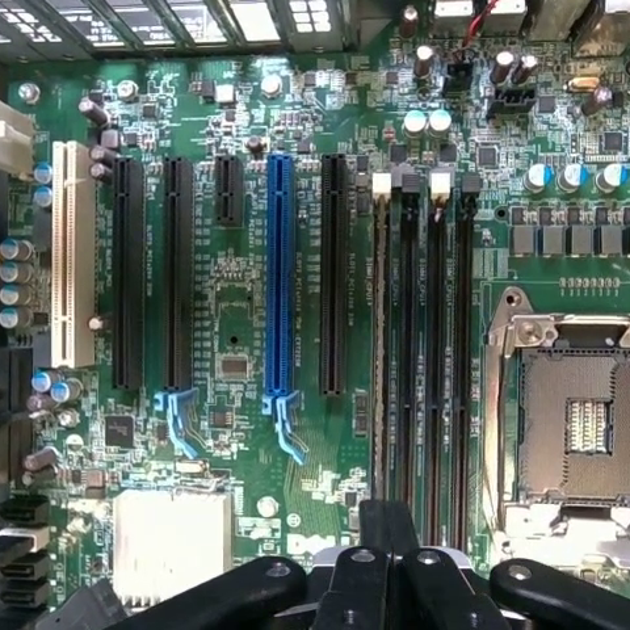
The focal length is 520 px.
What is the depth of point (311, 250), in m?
0.202
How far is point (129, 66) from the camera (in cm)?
20.7
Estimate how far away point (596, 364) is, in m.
0.191
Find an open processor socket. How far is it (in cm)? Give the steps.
Position in the image: (587, 425)
Edge pixels: (590, 566), (592, 316)
Span in pixels = √((592 − 590)² + (566 − 316)²) = 250 px
True span ≈ 9.2 cm
Distance = focal length × true span ÷ span in pixels = 520 × 9.2 ÷ 250 = 19.1 cm
